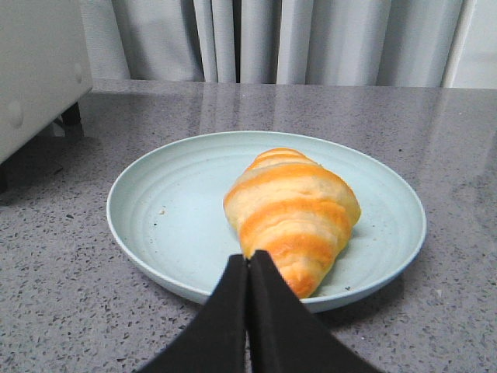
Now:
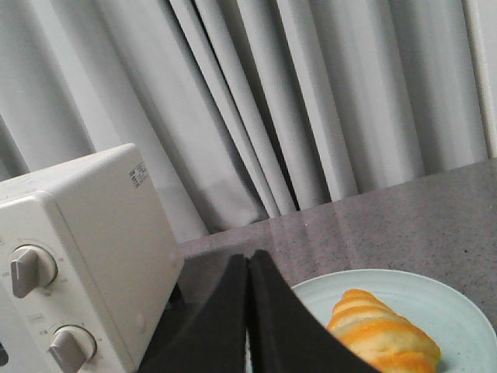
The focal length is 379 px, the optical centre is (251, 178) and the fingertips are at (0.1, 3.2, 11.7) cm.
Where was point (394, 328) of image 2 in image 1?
[324, 175]
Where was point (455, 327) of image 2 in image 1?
[376, 203]
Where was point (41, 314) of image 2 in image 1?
out of view
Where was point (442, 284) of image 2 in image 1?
[374, 160]
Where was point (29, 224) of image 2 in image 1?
out of view
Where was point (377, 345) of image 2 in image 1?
[300, 186]
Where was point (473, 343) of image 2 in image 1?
[392, 219]
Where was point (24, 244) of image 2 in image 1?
out of view
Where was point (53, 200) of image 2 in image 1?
out of view
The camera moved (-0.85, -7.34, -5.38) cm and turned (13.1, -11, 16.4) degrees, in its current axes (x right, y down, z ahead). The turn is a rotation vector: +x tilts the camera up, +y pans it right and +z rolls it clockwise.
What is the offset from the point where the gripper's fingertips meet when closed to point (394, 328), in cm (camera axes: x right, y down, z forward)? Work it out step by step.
Same point in image 1: (324, 175)
Lens distortion: small
Without the rotation = (324, 175) rotated by (-13.1, 11, -16.4) degrees = (414, 231)
Disparity in y = 231 − 328 = -97 px
Pixels from centre = 231 − 178 = 53 px
Depth = (focal length × move down − pixels from centre × move ahead) ÷ disparity = (379 × (-7.34) − 53 × (-5.38)) ÷ (-97) = (-2781.86 − (-285.14)) ÷ (-97) = -2496.72 ÷ (-97) = 25.7 cm
Right of the camera ≈ 9.6 cm
Down from the camera ≈ 10.1 cm
From the fingertips = (right, down, depth) − fingertips = (9.6, 10.1, 25.7) − (0.1, 3.2, 11.7) = (9.5, 6.9, 14.0) cm
Between the fingers? no
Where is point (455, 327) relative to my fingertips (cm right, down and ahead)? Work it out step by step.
Same point in image 1: (376, 203)
Lens distortion: small
Without the rotation = (376, 203) rotated by (-13.1, 11, -16.4) degrees = (484, 245)
Disparity in y = 245 − 327 = -82 px
Pixels from centre = 245 − 178 = 67 px
Depth = (focal length × move down − pixels from centre × move ahead) ÷ disparity = (379 × (-7.34) − 67 × (-5.38)) ÷ (-82) = (-2781.86 − (-360.46)) ÷ (-82) = -2421.4 ÷ (-82) = 29.5 cm
Right of the camera ≈ 15.7 cm
Down from the camera ≈ 11.5 cm
From the fingertips = (right, down, depth) − fingertips = (15.7, 11.5, 29.5) − (0.1, 3.2, 11.7) = (15.6, 8.3, 17.8) cm
Between the fingers? no
